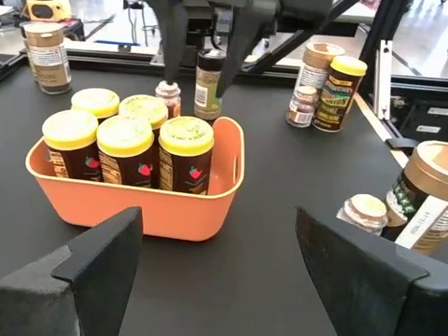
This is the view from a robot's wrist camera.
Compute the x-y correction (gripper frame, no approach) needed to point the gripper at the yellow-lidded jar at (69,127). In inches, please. Left 4.6 in / up 0.0 in
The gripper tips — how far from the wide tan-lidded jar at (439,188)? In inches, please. 9.4 in
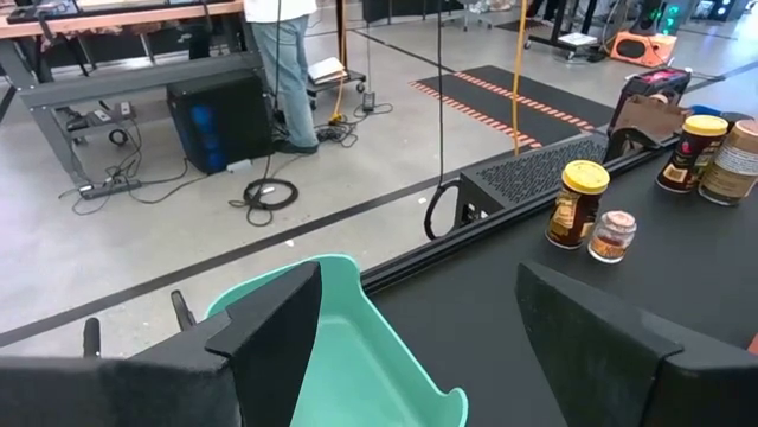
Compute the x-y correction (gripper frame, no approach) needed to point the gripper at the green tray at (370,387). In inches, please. Left 0.9 in / down 8.3 in
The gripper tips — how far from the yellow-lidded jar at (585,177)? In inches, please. 16.3 in
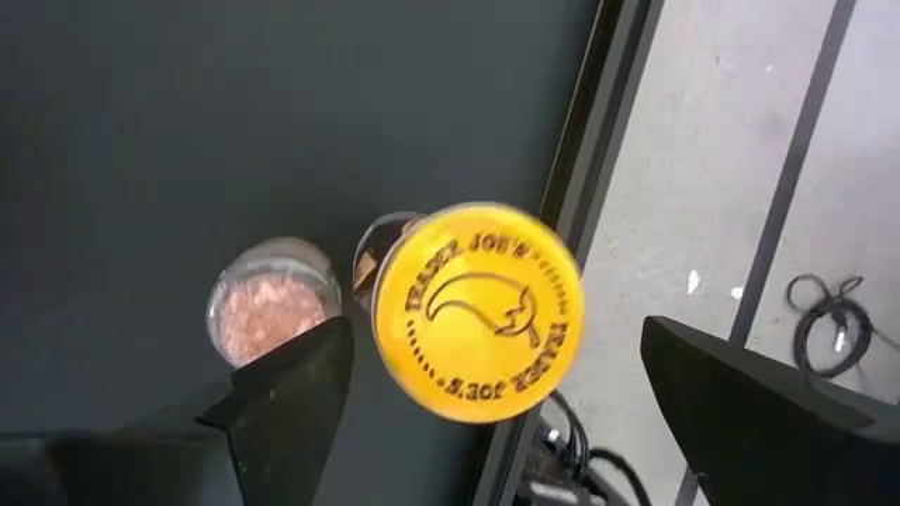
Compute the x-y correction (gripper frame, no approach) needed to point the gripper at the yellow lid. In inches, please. Left 0.2 in / up 0.4 in
